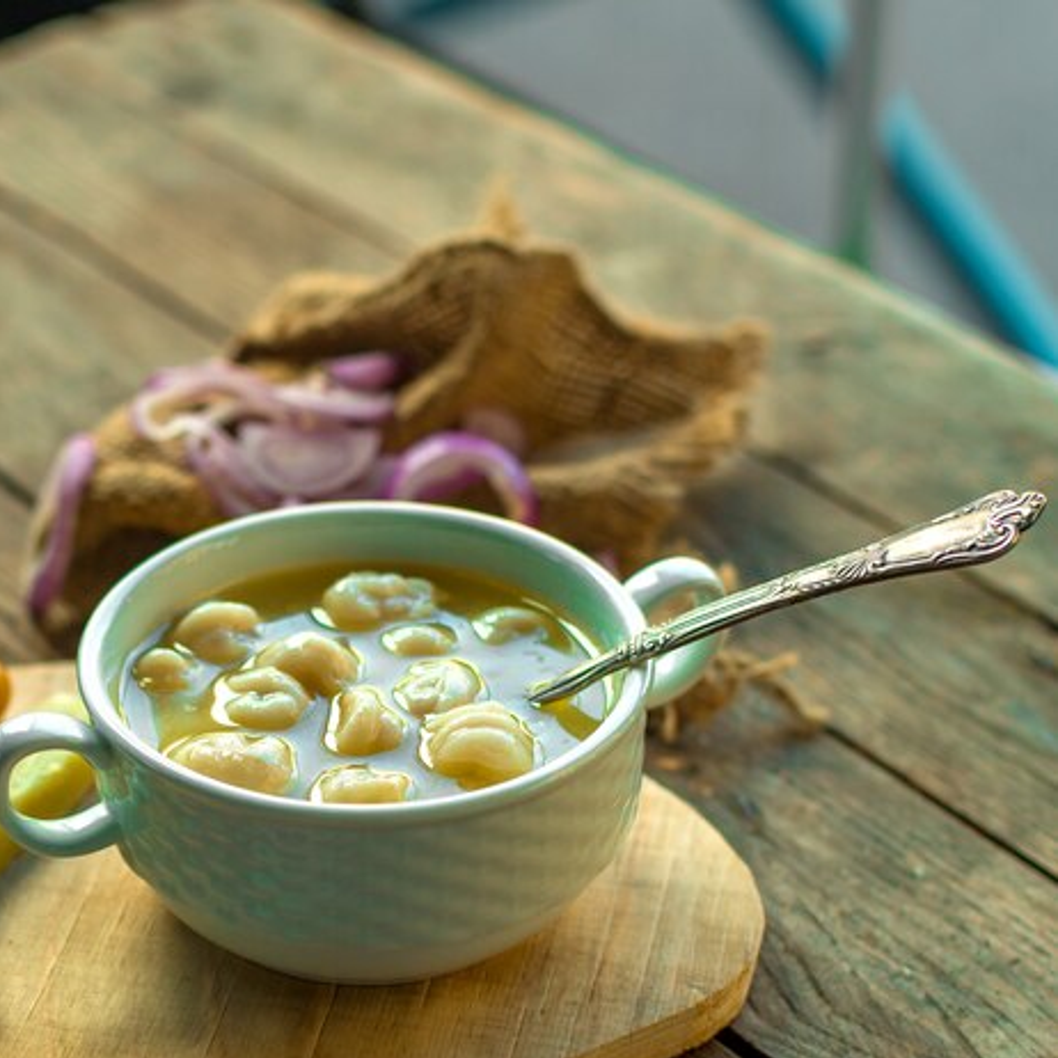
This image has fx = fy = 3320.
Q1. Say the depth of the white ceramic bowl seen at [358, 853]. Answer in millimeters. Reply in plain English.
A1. It's 713 mm away.

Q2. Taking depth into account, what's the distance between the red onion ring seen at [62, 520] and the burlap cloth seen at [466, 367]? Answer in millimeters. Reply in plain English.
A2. ~130 mm

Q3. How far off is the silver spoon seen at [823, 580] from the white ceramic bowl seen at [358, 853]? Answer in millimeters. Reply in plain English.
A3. Roughly 121 mm in a straight line.

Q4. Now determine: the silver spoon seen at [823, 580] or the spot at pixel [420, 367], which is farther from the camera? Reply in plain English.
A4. The more distant is the spot at pixel [420, 367].

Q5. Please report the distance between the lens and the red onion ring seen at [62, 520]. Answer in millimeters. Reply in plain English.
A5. It's 941 mm away.

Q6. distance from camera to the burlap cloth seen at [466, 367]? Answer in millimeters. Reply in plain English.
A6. Its depth is about 977 mm.

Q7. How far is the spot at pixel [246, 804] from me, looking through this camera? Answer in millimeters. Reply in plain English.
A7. Somewhere near 712 mm.

